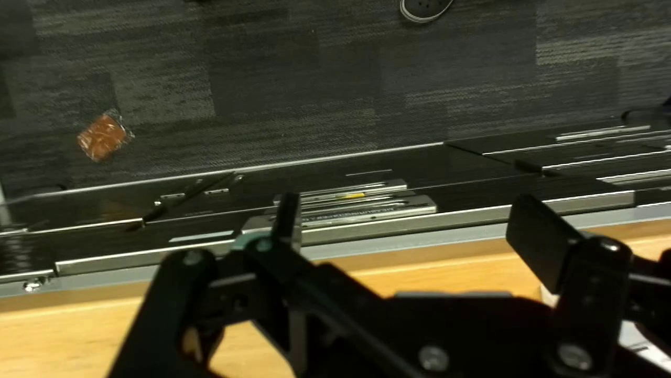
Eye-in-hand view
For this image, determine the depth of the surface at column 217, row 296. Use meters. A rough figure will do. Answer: 0.1 m
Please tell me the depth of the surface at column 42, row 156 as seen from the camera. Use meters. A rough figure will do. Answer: 1.3 m
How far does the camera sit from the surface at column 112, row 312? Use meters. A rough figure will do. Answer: 0.4 m
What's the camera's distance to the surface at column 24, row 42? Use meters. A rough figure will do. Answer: 1.2 m
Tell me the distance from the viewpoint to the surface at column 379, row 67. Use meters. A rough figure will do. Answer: 1.2 m
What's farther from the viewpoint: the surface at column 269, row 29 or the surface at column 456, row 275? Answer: the surface at column 269, row 29
